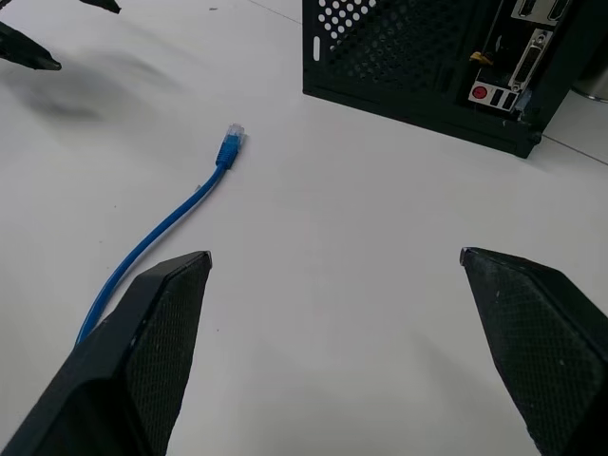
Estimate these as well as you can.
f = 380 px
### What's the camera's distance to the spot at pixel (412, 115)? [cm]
The camera is 29.8 cm from the spot at pixel (412, 115).

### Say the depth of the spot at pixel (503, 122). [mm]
267 mm, roughly.

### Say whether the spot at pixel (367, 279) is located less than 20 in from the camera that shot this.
Yes.

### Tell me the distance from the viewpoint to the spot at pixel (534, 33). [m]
I'd estimate 0.223 m.

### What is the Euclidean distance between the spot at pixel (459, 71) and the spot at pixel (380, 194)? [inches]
My estimate is 4.0 in.

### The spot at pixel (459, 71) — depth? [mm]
That's 258 mm.

